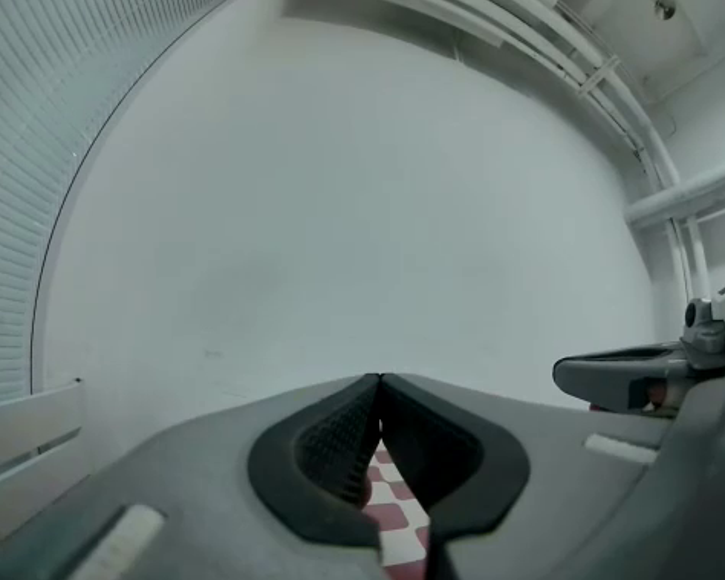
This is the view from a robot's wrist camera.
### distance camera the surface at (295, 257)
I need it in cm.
About 61.5cm

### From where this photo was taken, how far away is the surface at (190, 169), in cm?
About 57.0cm

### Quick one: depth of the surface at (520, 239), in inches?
About 31.0in

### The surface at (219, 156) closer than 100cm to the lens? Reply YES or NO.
YES

